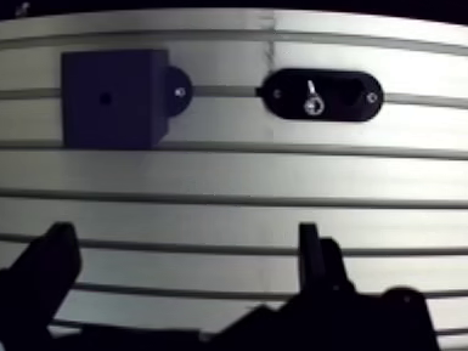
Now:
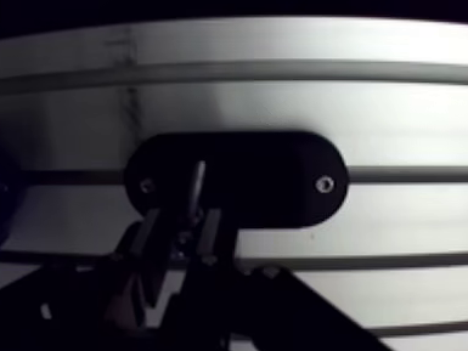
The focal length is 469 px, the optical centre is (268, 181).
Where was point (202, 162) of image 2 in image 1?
[310, 80]
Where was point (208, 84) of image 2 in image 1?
[312, 43]
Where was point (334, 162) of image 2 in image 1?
[376, 86]
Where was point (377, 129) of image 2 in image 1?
[396, 73]
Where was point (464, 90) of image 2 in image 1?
[440, 56]
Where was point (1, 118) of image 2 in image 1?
[185, 53]
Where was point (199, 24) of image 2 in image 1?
[310, 13]
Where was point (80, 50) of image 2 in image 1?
[244, 19]
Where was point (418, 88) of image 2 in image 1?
[416, 53]
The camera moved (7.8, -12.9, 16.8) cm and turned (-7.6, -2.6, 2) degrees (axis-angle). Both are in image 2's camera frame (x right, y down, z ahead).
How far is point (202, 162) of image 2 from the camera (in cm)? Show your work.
Match in image 1: (310, 80)
Lens distortion: small
Corrected for the turn = (310, 80) rotated by (7.6, 2.6, -2) degrees = (329, 10)
Shift in y = 10 - 162 = -152 px
Pixels from centre = 10 - 181 = -171 px
Depth = (focal length * move down - pixels from centre * move ahead) / shift = (469 * (-12.9) - (-171) * 16.8) / (-152) = (-6050.1 - (-2872.8)) / (-152) = -3177.3 / (-152) = 20.9 cm
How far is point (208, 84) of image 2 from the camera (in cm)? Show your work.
Match in image 1: (312, 43)
Lens distortion: too large to triangulate
Depth: about 20.5 cm
